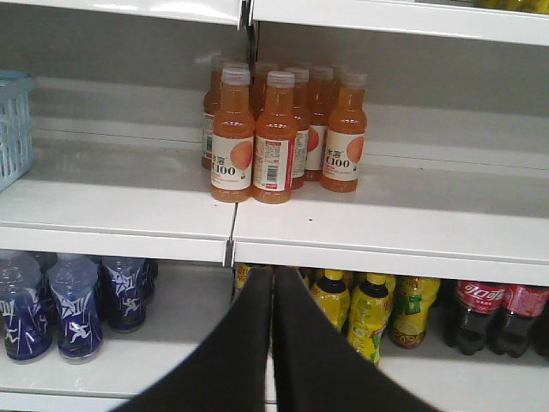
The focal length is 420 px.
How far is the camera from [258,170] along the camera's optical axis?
0.649 metres

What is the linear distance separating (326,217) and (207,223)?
0.179 metres

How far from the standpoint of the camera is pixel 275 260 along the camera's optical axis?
568 mm

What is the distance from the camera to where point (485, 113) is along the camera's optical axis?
0.838 metres

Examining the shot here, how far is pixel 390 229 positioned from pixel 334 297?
0.481 ft

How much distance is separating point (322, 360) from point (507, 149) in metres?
0.929

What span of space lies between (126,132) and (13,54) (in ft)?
0.782

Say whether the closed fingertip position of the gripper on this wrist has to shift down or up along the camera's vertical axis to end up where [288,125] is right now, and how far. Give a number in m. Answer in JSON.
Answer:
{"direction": "up", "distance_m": 0.128}

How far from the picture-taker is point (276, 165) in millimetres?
637

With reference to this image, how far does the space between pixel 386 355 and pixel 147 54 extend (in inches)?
27.97

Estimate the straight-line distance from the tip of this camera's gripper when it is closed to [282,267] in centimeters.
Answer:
52.0

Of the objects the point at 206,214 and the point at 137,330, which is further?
the point at 137,330

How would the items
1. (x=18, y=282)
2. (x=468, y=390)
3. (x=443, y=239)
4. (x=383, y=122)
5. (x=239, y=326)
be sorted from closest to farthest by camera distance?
(x=239, y=326) → (x=443, y=239) → (x=18, y=282) → (x=468, y=390) → (x=383, y=122)

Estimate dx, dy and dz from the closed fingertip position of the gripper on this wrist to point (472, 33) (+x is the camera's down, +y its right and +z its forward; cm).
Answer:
(-19.5, 20.6, 32.4)

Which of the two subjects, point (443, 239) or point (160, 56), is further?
point (160, 56)

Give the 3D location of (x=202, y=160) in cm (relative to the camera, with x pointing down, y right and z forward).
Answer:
(-5.9, -12.9, 78.0)

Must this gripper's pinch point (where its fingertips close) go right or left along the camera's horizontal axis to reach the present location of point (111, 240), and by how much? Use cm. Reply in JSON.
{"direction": "left", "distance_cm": 20.8}

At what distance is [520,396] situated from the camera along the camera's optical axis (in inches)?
28.84

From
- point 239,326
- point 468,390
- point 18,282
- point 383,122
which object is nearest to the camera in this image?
point 239,326

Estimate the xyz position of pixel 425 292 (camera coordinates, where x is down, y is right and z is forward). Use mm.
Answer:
(176, 267, 753)

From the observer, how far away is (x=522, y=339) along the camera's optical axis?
78.9 cm

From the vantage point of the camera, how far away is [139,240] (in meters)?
0.552

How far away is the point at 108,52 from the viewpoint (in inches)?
31.05

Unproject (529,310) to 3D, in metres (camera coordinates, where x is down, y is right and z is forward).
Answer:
(0.209, 0.455, 0.761)

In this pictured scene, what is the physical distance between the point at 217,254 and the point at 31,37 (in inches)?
21.96

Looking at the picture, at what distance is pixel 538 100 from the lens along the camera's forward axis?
2.716 feet

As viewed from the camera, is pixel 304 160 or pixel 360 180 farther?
pixel 360 180
